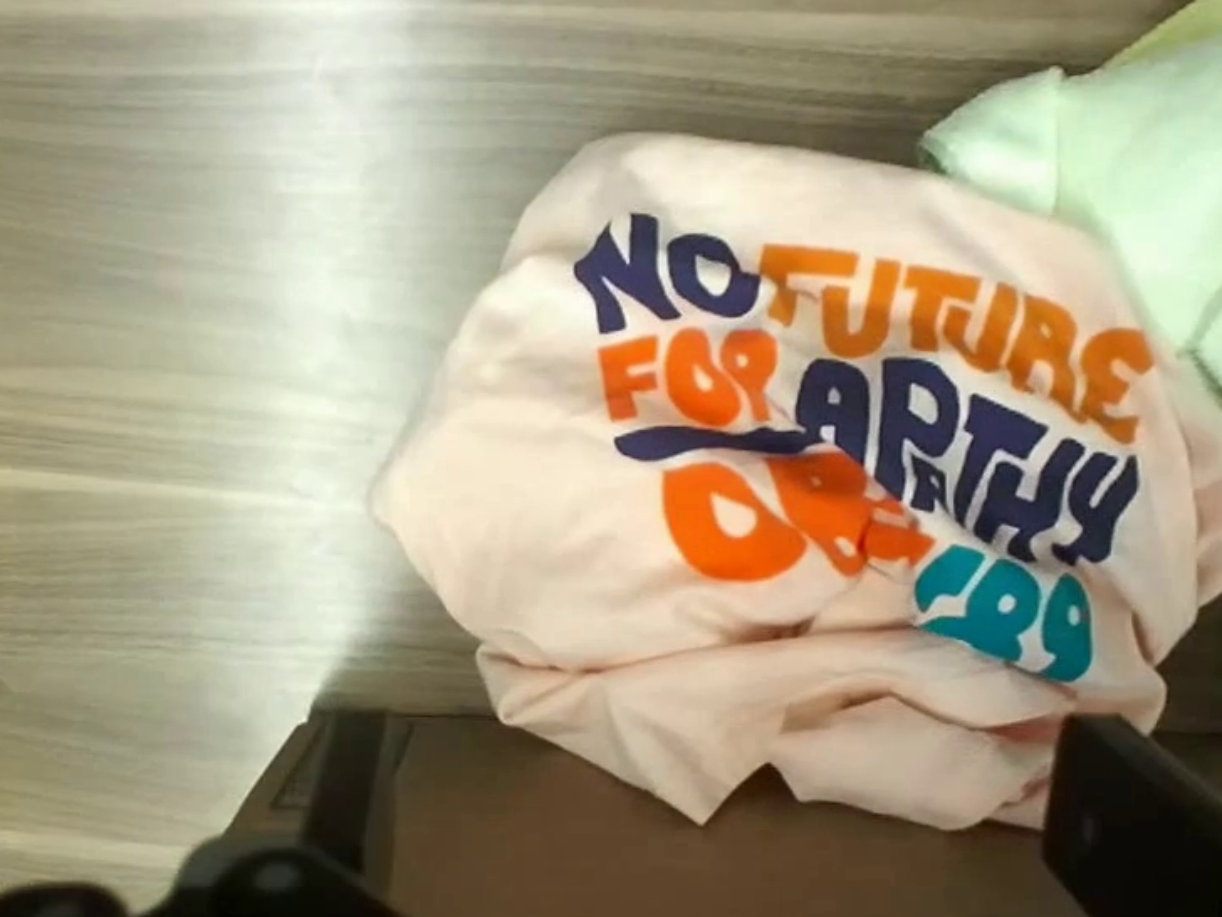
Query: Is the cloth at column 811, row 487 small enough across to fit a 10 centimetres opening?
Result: No
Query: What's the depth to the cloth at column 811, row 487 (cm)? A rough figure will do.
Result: Approx. 37 centimetres
